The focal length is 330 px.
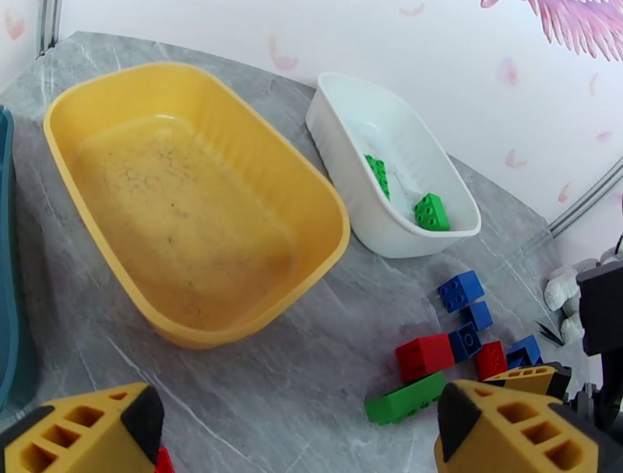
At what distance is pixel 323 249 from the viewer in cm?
24.1

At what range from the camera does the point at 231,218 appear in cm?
26.8

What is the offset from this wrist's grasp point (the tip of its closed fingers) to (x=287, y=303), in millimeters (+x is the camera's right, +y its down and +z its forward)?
(-10, -16, 87)

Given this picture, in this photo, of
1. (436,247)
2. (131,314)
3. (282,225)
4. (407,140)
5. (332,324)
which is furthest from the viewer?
(407,140)

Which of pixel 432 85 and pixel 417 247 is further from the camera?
pixel 432 85

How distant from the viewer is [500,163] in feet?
1.802

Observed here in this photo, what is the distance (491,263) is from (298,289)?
0.363 metres

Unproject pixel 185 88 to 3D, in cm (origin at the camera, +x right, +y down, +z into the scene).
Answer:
(-11.3, -15.0, 27.4)

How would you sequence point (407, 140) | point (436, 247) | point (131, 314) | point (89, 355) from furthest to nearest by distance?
1. point (407, 140)
2. point (436, 247)
3. point (131, 314)
4. point (89, 355)

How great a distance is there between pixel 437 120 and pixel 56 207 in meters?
0.543

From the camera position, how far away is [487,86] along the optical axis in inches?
16.60

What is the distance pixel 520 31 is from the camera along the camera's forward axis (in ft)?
1.063

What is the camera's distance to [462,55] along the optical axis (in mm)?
385

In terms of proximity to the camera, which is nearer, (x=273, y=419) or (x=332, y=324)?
(x=273, y=419)

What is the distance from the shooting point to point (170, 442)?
16.2cm

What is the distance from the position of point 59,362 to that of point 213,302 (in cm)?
12.3

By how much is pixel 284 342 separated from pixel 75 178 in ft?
0.717

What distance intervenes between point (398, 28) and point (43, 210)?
47.2 cm

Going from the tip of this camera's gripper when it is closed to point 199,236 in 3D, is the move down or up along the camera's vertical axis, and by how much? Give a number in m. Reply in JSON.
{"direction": "up", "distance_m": 0.054}

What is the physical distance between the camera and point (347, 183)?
0.314 metres

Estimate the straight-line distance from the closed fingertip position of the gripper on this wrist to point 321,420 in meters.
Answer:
0.144

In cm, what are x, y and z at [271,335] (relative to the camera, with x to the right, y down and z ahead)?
(-2.3, 6.7, 23.2)

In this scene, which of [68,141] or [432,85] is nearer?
[68,141]

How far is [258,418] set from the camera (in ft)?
0.640

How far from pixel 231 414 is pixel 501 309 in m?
0.363

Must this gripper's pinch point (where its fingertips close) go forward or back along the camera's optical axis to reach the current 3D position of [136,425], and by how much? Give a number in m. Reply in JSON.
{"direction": "back", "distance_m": 0.018}

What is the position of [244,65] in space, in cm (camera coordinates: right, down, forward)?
(-8.6, -26.0, 42.1)
